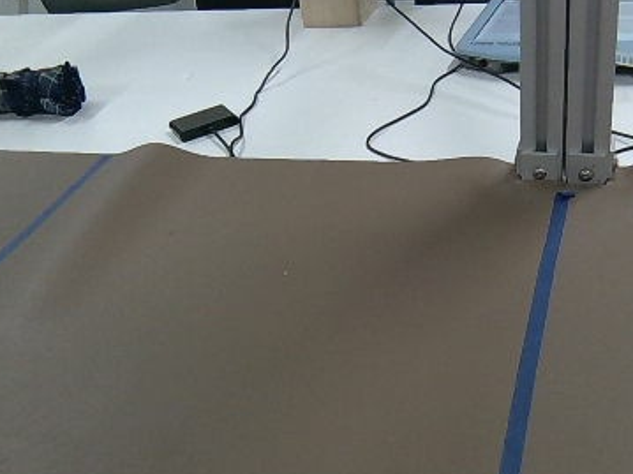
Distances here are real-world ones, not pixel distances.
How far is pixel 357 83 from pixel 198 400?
0.690m

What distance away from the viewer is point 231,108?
41.86 inches

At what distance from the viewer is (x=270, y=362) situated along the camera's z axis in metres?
0.476

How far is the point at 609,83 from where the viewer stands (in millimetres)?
531

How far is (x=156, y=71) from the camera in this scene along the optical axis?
1.218 metres

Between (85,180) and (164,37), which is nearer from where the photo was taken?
(85,180)

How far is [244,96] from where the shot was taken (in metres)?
1.095

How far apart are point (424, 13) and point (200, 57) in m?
0.343

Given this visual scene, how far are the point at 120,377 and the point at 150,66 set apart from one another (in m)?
0.827

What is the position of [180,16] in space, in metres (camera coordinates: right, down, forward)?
(-0.223, -0.365, 1.415)

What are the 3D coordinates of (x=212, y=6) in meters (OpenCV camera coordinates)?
(-0.178, -0.400, 1.476)

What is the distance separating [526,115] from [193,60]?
760 mm

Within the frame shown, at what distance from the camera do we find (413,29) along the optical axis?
120.8 cm

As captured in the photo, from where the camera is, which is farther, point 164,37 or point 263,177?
point 164,37

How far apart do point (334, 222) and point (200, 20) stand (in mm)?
882

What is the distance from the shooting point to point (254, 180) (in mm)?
668

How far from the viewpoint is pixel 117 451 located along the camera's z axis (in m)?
0.436

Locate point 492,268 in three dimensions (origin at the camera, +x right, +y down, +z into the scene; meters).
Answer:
(0.113, 0.020, 0.515)

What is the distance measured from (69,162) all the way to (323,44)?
21.87 inches

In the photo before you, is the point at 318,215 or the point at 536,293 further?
the point at 318,215

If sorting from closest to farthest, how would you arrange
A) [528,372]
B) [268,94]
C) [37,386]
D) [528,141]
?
[528,372] → [37,386] → [528,141] → [268,94]

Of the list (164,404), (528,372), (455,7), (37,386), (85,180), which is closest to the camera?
(528,372)

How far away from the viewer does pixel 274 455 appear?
1.360 feet
